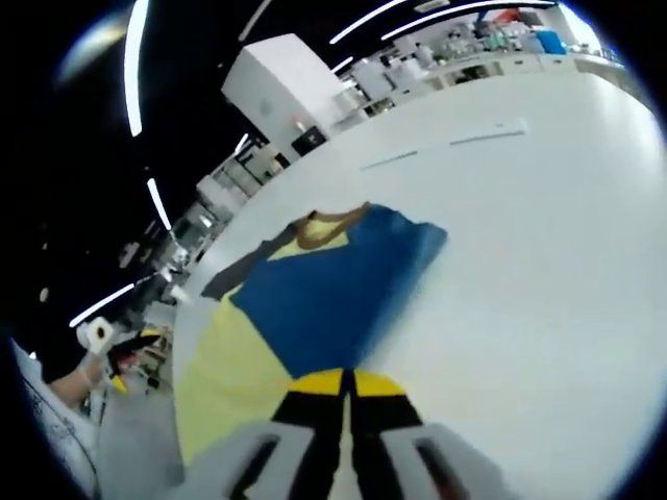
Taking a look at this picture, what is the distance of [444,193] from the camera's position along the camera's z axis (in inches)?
7.42

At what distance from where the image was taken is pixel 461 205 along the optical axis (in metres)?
0.165

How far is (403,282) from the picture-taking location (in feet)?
0.457

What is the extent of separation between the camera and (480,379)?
0.269 ft

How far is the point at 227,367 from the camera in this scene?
0.223m

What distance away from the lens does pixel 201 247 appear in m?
4.329

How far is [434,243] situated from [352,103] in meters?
2.581

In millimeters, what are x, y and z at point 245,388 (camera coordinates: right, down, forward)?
(-99, 119, 178)

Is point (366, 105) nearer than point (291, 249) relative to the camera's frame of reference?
No

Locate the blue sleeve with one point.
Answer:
[323,297]

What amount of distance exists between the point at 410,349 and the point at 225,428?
0.661 feet

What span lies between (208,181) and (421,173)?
6514mm

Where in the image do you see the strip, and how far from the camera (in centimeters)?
[447, 144], 24.9 centimeters

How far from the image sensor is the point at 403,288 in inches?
5.46

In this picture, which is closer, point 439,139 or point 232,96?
point 439,139

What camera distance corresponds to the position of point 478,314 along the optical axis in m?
0.105

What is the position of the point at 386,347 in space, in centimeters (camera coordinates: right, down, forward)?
(2.6, 4.9, 13.0)

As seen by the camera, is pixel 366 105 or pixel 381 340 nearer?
pixel 381 340

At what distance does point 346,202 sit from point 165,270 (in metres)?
6.529
